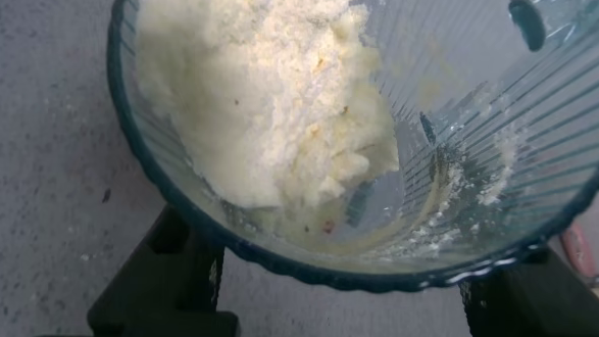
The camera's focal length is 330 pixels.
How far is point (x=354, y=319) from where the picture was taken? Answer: ~15.0 in.
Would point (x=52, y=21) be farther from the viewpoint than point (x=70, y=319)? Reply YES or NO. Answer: YES.
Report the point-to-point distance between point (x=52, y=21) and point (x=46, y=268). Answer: ~7.8 in.
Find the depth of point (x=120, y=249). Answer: ~10.0 in.
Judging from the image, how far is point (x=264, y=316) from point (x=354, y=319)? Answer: ~4.9 in.
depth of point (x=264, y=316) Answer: ~12.3 in.
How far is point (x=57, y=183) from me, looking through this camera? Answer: ~9.6 in.
